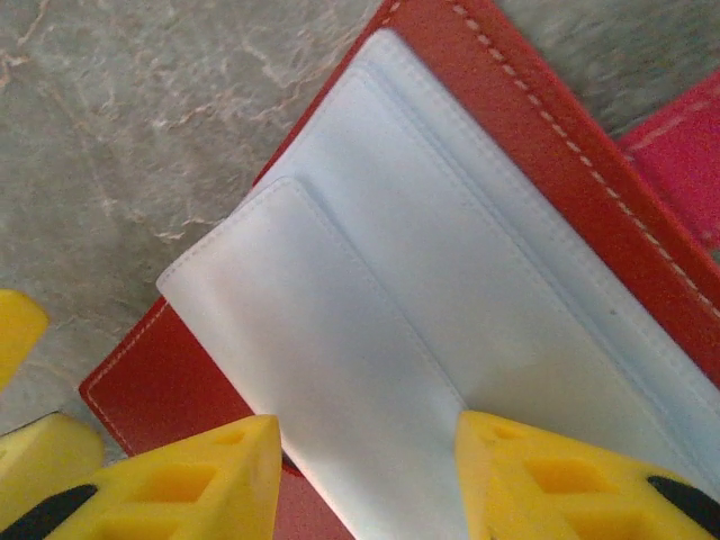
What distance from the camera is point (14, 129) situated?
0.144 m

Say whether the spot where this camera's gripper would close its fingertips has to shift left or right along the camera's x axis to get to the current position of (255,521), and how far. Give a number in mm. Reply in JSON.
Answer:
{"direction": "left", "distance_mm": 19}

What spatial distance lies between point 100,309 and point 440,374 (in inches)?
5.18

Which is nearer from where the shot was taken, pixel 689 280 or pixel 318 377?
pixel 689 280

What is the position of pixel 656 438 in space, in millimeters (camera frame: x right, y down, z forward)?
(49, 29, 73)

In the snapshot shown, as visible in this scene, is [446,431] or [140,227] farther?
[140,227]

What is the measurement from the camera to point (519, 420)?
84 mm

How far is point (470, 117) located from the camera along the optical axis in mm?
71

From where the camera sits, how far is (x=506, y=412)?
0.280 ft

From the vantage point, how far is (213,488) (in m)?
0.063

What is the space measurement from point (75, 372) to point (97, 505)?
15.6cm

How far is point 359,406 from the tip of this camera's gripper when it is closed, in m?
0.006

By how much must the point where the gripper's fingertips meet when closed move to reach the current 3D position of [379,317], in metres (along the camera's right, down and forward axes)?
(0.003, -0.025, -0.003)

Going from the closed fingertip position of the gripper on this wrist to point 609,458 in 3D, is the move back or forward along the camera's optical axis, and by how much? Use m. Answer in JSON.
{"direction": "back", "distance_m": 0.024}

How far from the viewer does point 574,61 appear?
66 millimetres

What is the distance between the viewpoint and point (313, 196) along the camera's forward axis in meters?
0.087

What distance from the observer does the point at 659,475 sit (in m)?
0.064

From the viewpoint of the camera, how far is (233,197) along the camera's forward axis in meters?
0.108

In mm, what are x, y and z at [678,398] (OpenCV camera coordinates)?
(51, 22, 71)

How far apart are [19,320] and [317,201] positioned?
11.5cm

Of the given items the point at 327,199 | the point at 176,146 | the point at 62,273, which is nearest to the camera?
the point at 327,199

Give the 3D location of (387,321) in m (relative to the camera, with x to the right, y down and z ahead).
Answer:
(0.005, 0.011, 0.089)

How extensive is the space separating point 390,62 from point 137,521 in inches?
3.06

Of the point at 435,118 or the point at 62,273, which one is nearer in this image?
the point at 435,118

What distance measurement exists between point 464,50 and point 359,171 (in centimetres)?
2.7

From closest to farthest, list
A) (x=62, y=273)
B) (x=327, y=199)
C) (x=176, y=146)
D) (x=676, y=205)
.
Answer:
(x=676, y=205)
(x=327, y=199)
(x=176, y=146)
(x=62, y=273)
